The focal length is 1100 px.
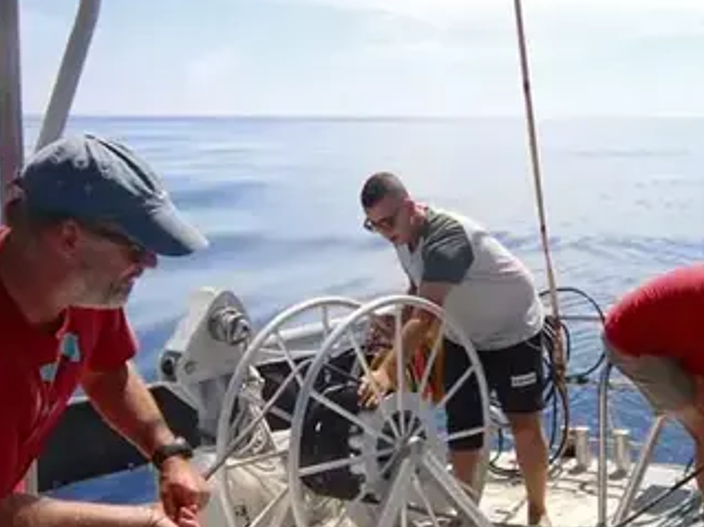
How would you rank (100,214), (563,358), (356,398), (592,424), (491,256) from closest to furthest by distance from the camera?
(100,214)
(356,398)
(491,256)
(563,358)
(592,424)

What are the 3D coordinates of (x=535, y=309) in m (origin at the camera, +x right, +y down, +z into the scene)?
(0.70, 0.18, 4.16)

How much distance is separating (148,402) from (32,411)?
55cm

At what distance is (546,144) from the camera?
7599 centimetres

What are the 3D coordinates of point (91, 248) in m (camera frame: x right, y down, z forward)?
(-0.40, -0.02, 1.72)

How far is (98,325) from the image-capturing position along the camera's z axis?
212cm

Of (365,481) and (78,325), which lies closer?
(78,325)

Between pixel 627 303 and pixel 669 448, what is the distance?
578 cm

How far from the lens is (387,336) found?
3.92m

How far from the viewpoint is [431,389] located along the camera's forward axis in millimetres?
3938

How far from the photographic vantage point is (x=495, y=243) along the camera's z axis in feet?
13.5

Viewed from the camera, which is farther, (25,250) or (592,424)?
(592,424)

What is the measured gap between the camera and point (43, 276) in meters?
1.75

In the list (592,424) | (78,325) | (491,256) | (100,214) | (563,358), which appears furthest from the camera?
(592,424)

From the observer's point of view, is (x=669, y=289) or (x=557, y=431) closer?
(x=669, y=289)

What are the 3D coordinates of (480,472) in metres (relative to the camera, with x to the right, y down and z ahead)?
(0.47, 0.77, 4.00)

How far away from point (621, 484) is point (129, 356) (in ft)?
10.7

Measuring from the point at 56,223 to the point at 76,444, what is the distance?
2832mm

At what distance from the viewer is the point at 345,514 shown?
363 centimetres

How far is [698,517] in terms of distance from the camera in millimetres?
4329

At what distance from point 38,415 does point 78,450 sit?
2568 mm

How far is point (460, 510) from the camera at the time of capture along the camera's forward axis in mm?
3662

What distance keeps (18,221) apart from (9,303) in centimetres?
13
